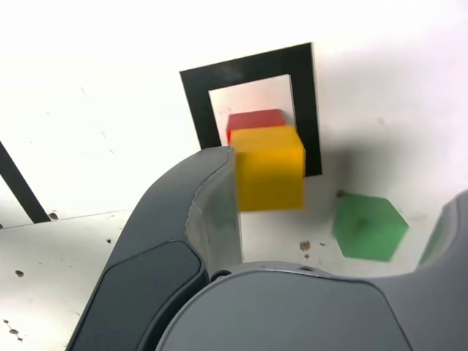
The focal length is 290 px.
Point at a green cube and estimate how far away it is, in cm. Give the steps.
Position in the image: (369, 229)
Opposite edges: (333, 223), (405, 233)
Size in the image = √((405 − 333)² + (233 − 223)²) = 73 px
Physical size ≈ 6.0 cm
Distance from the camera = focal length × physical size ÷ size in the image = 290 × 6.0 ÷ 73 = 23.8 cm
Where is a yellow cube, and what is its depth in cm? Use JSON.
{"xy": [270, 159], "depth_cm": 15.4}
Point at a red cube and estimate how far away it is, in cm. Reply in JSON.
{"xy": [265, 118], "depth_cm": 20.9}
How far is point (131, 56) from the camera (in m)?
0.209
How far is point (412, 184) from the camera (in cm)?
24.7
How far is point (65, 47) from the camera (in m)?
0.208
